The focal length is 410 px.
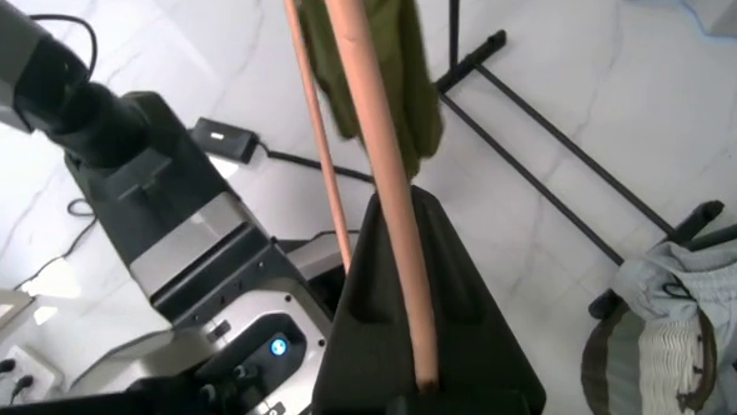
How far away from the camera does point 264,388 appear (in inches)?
17.21

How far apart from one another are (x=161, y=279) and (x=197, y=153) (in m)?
0.165

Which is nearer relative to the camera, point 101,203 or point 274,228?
point 101,203

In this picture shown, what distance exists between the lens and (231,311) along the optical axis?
445 mm

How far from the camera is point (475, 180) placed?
1117 mm

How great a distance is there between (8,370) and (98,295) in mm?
314

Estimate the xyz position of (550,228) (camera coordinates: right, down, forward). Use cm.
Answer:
(47.1, 5.3, 104.4)

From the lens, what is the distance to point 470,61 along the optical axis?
1186 mm

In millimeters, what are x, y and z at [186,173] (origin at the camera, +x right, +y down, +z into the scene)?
(-228, -43, 502)

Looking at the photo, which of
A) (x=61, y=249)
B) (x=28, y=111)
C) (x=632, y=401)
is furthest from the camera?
(x=61, y=249)

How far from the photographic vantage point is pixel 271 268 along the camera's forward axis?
468 millimetres

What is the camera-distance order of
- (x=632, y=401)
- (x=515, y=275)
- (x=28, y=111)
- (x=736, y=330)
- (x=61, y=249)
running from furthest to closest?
(x=61, y=249) > (x=515, y=275) > (x=632, y=401) > (x=736, y=330) > (x=28, y=111)

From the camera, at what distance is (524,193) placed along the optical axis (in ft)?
3.551

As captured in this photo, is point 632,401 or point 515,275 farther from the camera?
point 515,275

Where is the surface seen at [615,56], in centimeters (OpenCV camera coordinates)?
(70.3, -42.9, 114.0)

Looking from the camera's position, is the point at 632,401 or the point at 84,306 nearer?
the point at 632,401

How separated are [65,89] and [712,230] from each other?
1.281m

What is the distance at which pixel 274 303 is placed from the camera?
440mm

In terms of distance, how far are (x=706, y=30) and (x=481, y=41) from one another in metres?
0.604

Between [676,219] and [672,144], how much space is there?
0.204m

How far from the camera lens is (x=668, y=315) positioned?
569 millimetres

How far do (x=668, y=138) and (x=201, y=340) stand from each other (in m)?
1.194

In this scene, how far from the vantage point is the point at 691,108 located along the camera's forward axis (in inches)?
41.69
